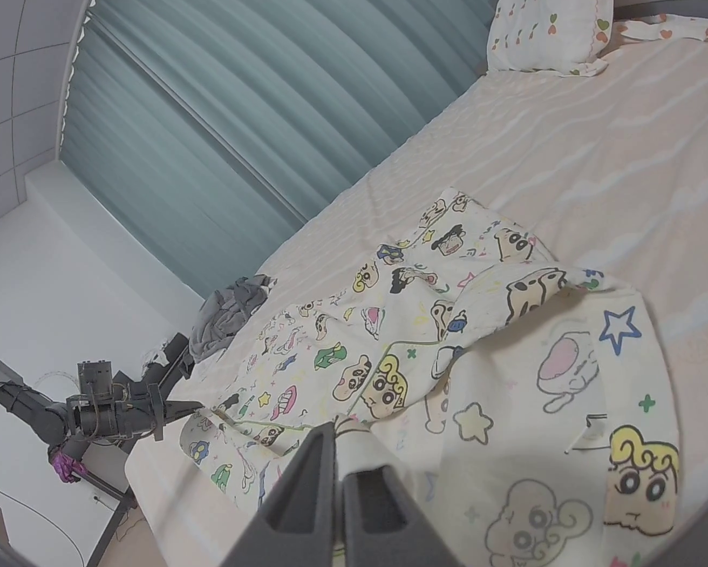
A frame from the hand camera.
Pixel [242, 305] is how far from the camera?
90 centimetres
I want to know how far pixel [533, 232] is from the camera.
22 centimetres
How far away from the viewer does pixel [537, 421] sit?
12 centimetres
How far back from the lens is pixel [163, 282]?
247 centimetres
How much farther from the camera is pixel [72, 281] than pixel [215, 87]?
62 centimetres
Is pixel [315, 25] out past 69 centimetres from the camera?
yes
Not the pixel distance, the real one: how far is pixel [163, 282] from pixel [242, 305]?
221 centimetres
